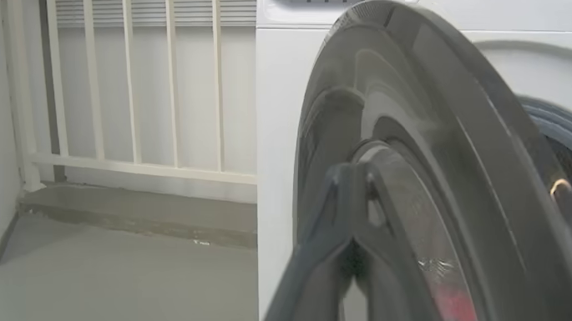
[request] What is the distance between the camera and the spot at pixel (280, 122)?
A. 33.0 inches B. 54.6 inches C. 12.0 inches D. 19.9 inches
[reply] D
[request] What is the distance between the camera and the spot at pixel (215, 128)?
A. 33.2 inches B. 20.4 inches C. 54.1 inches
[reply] C
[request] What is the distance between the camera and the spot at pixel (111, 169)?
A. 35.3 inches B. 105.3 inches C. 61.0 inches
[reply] C
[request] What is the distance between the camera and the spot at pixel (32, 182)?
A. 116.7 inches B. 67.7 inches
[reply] B
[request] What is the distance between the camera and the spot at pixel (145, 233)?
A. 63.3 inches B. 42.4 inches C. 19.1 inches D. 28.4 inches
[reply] A
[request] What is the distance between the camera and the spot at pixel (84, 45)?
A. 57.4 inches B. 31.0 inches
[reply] A
